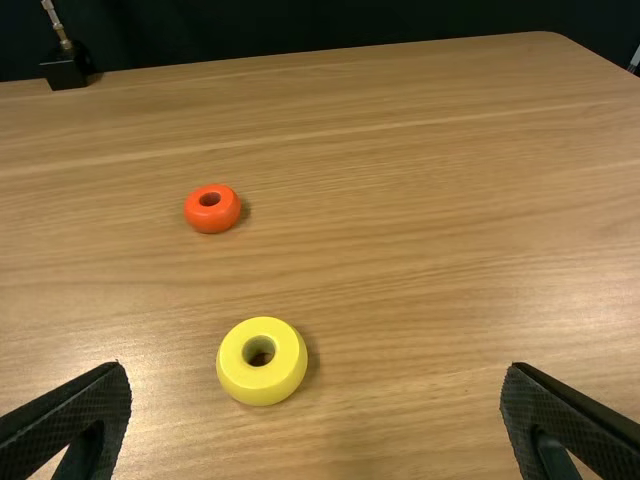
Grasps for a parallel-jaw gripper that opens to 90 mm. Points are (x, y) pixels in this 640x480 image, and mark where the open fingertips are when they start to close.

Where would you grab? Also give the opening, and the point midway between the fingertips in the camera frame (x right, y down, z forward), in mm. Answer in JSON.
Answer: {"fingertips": [[202, 389], [323, 349]], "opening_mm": 69, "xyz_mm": [-27, 71, 215]}

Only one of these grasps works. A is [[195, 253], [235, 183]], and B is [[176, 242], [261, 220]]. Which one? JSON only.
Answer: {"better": "A", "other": "slips"}

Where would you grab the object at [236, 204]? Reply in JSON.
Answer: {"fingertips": [[173, 226], [254, 204]]}

